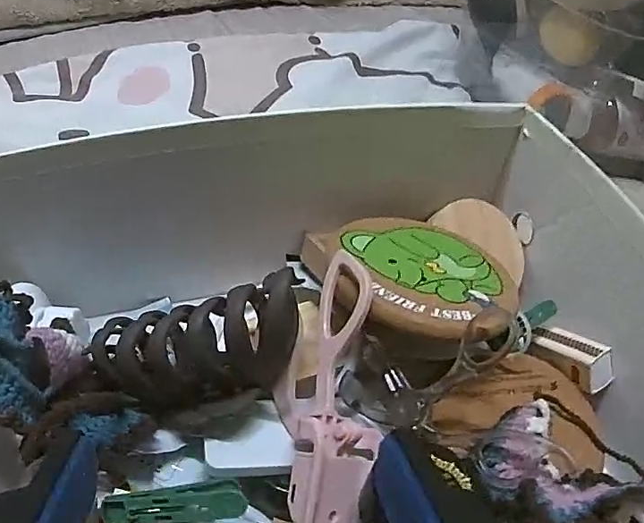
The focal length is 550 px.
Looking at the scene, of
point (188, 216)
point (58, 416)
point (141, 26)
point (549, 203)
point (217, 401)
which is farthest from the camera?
point (141, 26)

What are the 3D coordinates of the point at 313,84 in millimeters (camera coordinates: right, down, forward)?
(-4, -162, 487)

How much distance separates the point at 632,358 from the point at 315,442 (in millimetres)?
176

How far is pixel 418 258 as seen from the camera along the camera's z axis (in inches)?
10.56

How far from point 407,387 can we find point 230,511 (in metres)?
0.10

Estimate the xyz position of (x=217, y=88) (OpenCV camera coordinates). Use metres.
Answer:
(-0.088, -0.153, 0.462)

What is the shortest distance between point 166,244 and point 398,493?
0.20 metres

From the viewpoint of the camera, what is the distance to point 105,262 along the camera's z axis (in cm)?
26.4

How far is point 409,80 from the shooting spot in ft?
1.75

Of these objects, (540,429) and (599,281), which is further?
(599,281)

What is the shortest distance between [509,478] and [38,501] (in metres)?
0.17

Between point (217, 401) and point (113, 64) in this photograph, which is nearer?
point (217, 401)

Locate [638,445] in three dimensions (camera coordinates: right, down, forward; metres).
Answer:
(0.173, 0.092, 0.247)

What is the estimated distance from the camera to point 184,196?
0.26 meters

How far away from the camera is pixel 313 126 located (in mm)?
260

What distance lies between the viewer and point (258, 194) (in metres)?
0.27

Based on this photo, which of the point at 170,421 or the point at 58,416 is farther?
the point at 170,421

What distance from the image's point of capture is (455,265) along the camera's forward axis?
0.27 metres

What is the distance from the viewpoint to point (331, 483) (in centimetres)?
19.4

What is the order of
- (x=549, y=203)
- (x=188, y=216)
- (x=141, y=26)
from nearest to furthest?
(x=188, y=216), (x=549, y=203), (x=141, y=26)

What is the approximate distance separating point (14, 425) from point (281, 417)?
0.367 ft

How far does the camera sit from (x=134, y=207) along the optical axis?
0.825ft

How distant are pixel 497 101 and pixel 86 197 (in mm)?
415
